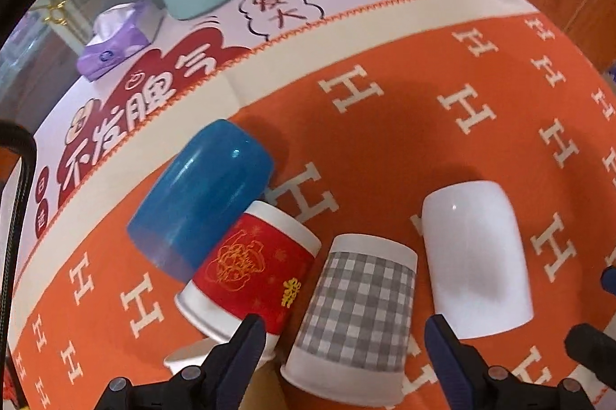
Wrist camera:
Starting at the blue cup located at [198, 200] in the picture, which direction, right or left, leads horizontally to the grey checked paper cup located at [357, 314]?
Options: right | left
right
Which has less clearance from the photo's bottom edge, the blue cup located at [198, 200] or the grey checked paper cup located at [357, 314]?
Options: the blue cup | the grey checked paper cup
the grey checked paper cup
Scanning the photo from top to bottom, do you reach the blue cup located at [198, 200] before the red paper cup located at [254, 274]?
Options: yes | no
yes
If the grey checked paper cup located at [357, 314] is handed over to where the blue cup located at [198, 200] sits, which way does it travel in the image, left or right?
Options: right | left
left
With only rightward moves allowed in the camera's view, which of the red paper cup located at [254, 274] or the white cup located at [476, 261] should be moved to close the gap between them?
Options: the red paper cup | the white cup
the red paper cup
If you stuck a marker halfway between the white cup located at [476, 261] and the red paper cup located at [254, 274], which side of the marker would the white cup located at [476, 261] be on, right or left?
Options: right | left
right
